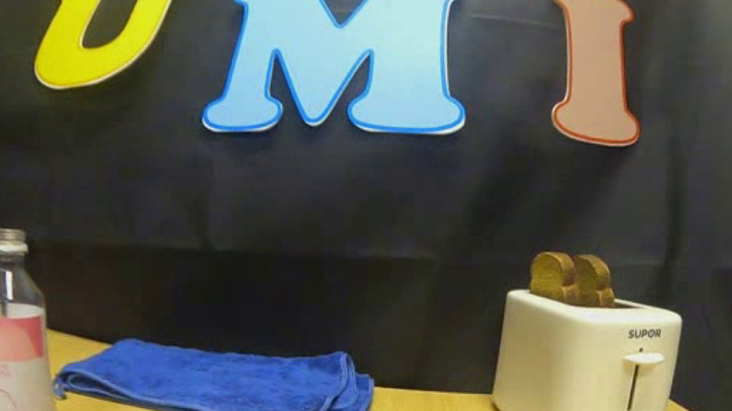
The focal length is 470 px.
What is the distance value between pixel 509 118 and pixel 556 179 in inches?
4.42

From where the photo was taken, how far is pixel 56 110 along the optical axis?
1.924 ft

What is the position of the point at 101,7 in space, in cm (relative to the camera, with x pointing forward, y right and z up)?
(61.4, -45.5, 40.3)

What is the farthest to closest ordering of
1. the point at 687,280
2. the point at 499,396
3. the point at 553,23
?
the point at 553,23 > the point at 687,280 > the point at 499,396

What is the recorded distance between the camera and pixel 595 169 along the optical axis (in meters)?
0.57

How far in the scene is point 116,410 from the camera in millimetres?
374

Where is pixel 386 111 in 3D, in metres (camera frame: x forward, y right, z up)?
(0.581, 0.026, 0.140)

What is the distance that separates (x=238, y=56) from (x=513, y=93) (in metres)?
0.39

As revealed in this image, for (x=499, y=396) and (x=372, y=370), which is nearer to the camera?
(x=499, y=396)

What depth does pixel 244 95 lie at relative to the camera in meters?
0.59

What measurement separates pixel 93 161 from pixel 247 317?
354 mm

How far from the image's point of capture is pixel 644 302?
544 mm

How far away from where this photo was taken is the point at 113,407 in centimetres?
37.9

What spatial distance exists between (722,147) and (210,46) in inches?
31.01

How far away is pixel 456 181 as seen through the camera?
22.44 inches

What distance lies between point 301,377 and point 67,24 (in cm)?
75.3

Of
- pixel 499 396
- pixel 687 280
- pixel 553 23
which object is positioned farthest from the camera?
pixel 553 23

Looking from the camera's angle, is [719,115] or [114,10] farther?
[114,10]

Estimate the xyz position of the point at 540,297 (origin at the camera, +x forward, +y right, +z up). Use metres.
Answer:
(0.434, 0.179, -0.105)

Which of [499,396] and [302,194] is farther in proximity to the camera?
[302,194]

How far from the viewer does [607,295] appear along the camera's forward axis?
0.40 meters

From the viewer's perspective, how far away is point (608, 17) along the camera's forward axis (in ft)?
1.97

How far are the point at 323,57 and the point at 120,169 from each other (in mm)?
338
